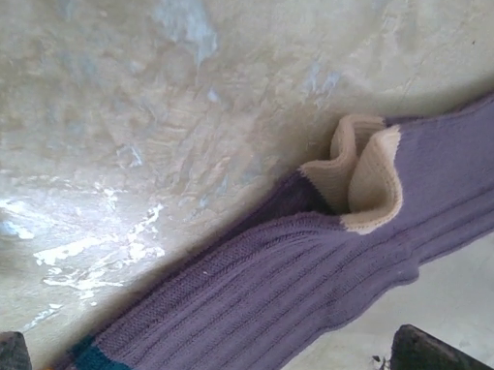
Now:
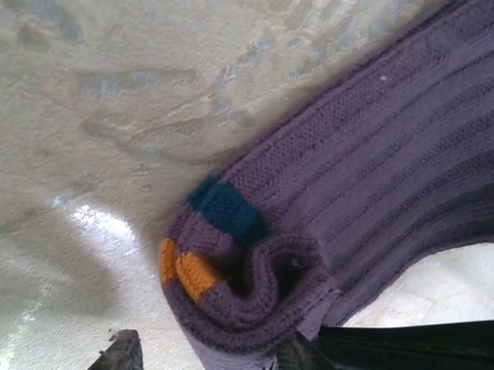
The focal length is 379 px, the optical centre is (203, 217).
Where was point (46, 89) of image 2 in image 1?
[16, 266]
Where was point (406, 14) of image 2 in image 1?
[269, 162]
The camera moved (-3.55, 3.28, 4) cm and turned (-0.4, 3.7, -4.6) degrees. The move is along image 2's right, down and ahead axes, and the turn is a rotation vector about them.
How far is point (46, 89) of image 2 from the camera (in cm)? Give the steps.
In image 1: (16, 266)
Lens distortion: small
Without the rotation = (16, 266) rotated by (0.4, -3.7, 4.6) degrees = (-19, 248)
Parallax in y = 248 - 89 = 159 px
Pixels from centre = 248 - 217 = 31 px
Depth = (focal length * move down - pixels from centre * move ahead) / parallax = (379 * 3.28 - 31 * 4) / 159 = (1243.12 - 124) / 159 = 1119.12 / 159 = 7.0 cm
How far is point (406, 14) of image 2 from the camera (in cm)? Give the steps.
In image 1: (269, 162)
Lens distortion: small
Without the rotation = (269, 162) rotated by (0.4, -3.7, 4.6) degrees = (248, 164)
Parallax in x = 248 - 406 = -158 px
Pixels from centre = 248 - 203 = 45 px
Depth = (focal length * move right - pixels from centre * move ahead) / parallax = (379 * (-3.55) - 45 * 4) / (-158) = (-1345.45 - 180) / (-158) = -1525.45 / (-158) = 9.7 cm
